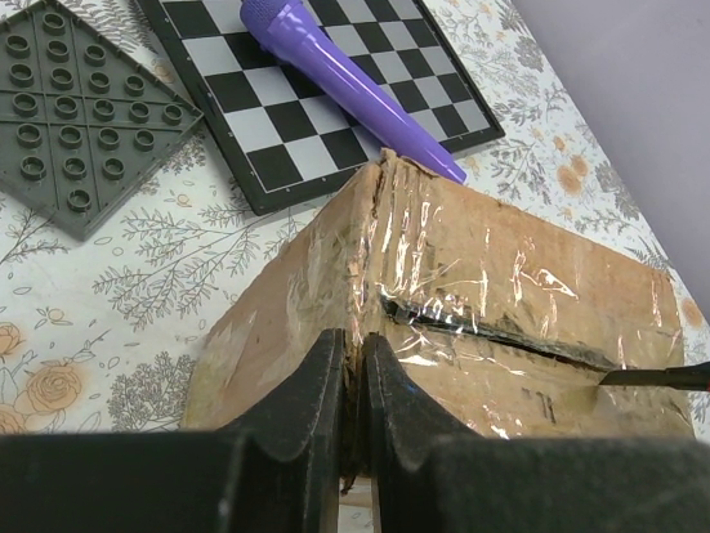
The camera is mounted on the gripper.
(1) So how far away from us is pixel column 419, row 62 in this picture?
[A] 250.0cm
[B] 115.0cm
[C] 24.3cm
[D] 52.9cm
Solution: D
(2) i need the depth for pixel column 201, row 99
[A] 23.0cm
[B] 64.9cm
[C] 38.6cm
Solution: C
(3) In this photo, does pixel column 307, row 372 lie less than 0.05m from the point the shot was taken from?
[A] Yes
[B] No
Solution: B
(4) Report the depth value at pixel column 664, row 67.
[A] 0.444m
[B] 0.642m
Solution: B
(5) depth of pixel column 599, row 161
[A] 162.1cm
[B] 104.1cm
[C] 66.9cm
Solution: C
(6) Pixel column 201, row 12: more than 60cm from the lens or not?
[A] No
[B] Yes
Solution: A
